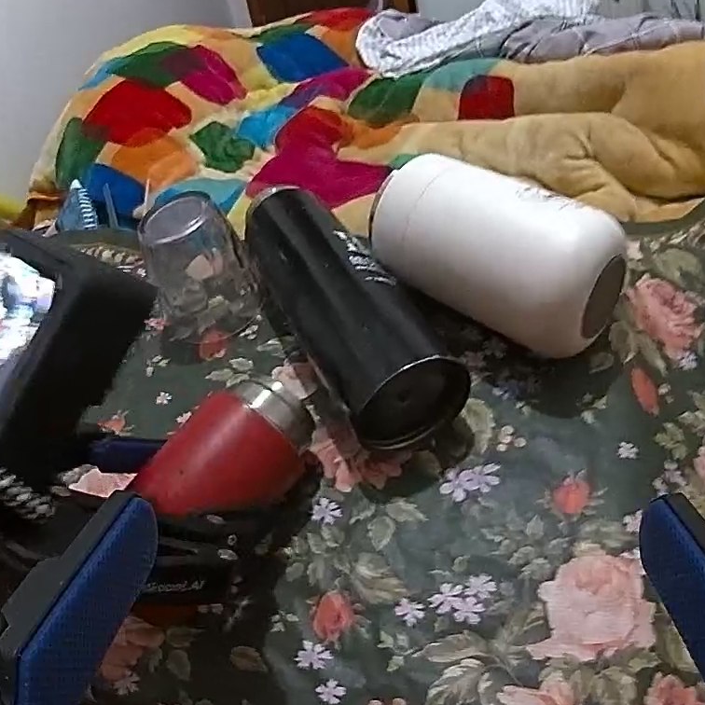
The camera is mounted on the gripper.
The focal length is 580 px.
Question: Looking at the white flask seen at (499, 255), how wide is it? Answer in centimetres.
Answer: 7.6 cm

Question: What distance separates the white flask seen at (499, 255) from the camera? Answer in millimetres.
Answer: 280 mm

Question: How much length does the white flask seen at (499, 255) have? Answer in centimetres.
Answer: 14.4 cm

